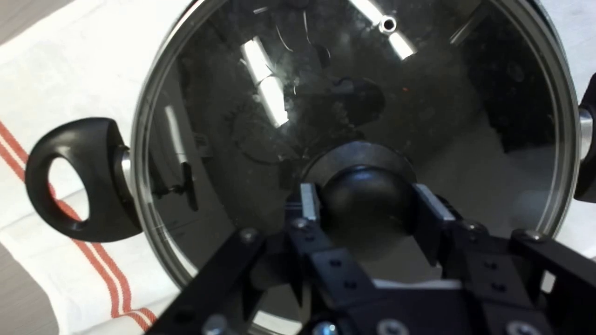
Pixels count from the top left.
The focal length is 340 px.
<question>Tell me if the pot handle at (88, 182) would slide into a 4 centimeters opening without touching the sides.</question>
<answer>Nope.</answer>
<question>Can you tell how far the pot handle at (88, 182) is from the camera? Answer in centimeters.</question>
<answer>21.2 centimeters.</answer>
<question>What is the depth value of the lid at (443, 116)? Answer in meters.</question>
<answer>0.192 meters.</answer>
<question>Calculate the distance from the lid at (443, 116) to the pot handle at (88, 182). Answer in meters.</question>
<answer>0.216 meters.</answer>
